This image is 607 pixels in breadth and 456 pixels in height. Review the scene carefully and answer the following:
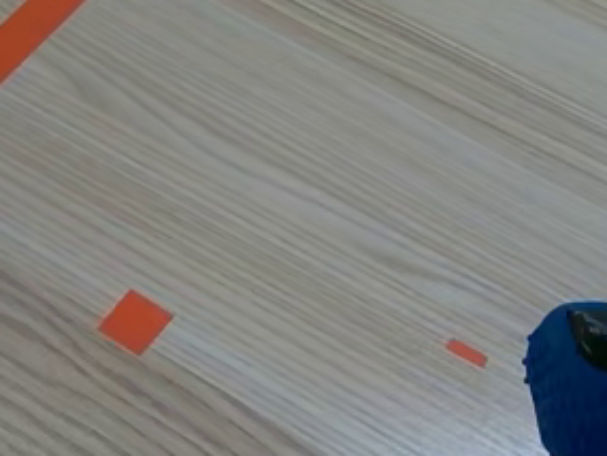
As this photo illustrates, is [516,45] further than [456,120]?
Yes

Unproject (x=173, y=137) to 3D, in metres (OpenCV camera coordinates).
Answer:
(-0.053, -0.036, 0.339)

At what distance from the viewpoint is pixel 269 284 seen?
12.29 inches

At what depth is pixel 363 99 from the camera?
0.363m

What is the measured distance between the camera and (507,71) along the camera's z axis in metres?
0.384

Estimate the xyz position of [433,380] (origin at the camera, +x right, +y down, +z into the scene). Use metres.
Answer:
(0.047, 0.056, 0.303)

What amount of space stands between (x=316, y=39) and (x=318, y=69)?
0.66 inches

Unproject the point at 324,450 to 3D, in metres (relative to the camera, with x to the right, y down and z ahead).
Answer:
(0.007, 0.077, 0.283)

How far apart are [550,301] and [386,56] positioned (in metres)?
0.130

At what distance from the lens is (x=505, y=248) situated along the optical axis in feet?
1.103

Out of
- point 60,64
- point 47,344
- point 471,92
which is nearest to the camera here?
point 47,344

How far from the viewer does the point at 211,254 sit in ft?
1.032

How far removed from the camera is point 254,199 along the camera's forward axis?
0.330 meters

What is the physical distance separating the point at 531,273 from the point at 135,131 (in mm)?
167

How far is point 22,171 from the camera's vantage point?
12.60 inches

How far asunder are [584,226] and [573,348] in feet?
0.848

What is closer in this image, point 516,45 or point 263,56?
point 263,56

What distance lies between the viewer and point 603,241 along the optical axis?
34.5 cm

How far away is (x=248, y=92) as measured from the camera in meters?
0.356

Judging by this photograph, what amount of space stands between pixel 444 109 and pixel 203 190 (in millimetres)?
113

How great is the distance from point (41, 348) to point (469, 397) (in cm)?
15.4

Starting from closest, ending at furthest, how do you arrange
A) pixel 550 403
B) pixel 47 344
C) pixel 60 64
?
pixel 550 403 < pixel 47 344 < pixel 60 64

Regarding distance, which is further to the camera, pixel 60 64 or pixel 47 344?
pixel 60 64
